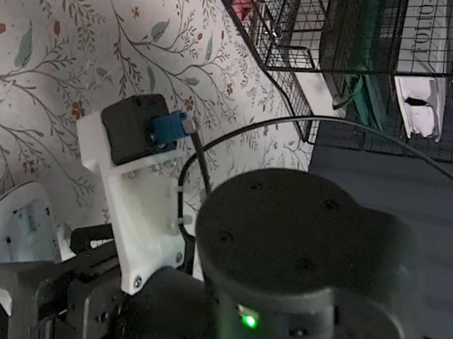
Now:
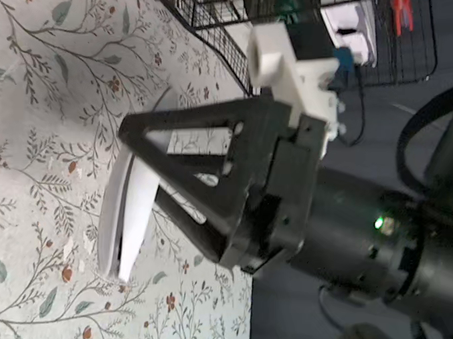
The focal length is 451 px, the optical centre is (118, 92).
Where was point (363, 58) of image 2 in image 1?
[428, 131]
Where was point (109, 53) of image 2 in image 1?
[190, 74]
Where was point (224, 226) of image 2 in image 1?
moved
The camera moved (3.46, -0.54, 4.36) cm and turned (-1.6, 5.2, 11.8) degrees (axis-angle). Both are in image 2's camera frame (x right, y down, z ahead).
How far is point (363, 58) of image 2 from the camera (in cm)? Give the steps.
Same point in image 1: (428, 131)
Lens distortion: small
Corrected for the turn = (428, 131) rotated by (1.6, -5.2, -11.8) degrees = (371, 60)
Disparity in x = 371 - 363 = 8 px, too small to triangulate
Depth: about 60.9 cm
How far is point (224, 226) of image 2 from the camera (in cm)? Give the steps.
Same point in image 1: it moved, so can't triangulate
Depth: about 20.7 cm
